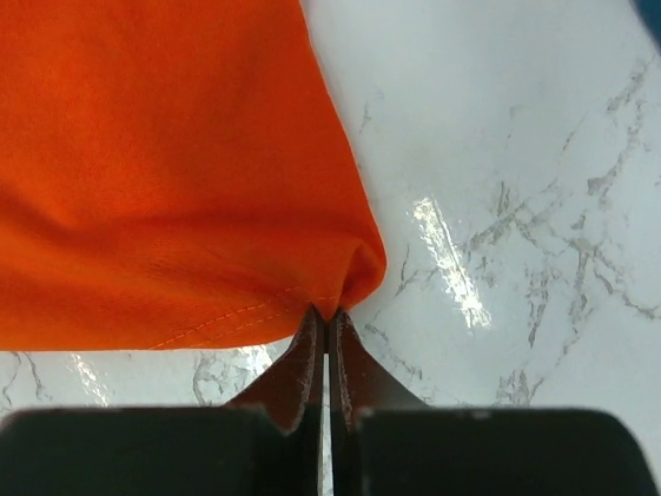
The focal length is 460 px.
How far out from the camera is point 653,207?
141 mm

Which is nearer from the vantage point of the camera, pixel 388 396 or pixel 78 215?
pixel 388 396

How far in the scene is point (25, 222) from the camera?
0.144 m

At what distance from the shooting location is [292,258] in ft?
0.477

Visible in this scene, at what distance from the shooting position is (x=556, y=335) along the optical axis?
0.148m

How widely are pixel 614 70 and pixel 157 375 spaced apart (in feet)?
0.577

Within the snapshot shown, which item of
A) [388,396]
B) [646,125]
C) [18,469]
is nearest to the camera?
[18,469]

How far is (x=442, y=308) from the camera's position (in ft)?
0.490

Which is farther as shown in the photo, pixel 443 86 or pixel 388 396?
pixel 443 86

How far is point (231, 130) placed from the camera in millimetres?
141

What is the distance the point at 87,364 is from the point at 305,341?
93 mm

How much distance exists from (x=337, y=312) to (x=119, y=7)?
4.31 inches

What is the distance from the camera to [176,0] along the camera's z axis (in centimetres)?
13.3

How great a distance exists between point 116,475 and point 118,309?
0.131m

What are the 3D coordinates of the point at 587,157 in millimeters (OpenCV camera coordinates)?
(79, -28, 140)

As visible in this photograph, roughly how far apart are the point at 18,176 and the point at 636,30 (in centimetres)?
19.1

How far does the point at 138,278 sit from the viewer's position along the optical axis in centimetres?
14.6

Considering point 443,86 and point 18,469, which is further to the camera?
point 443,86

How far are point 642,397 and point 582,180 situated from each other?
7.6 centimetres

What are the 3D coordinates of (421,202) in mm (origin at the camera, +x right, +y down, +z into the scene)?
(29, -14, 145)

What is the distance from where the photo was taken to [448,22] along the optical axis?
0.137 meters

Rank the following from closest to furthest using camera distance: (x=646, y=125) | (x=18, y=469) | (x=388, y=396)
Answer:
(x=18, y=469)
(x=388, y=396)
(x=646, y=125)

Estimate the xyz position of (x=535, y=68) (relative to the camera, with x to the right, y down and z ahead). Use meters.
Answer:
(0.061, -0.054, 0.137)
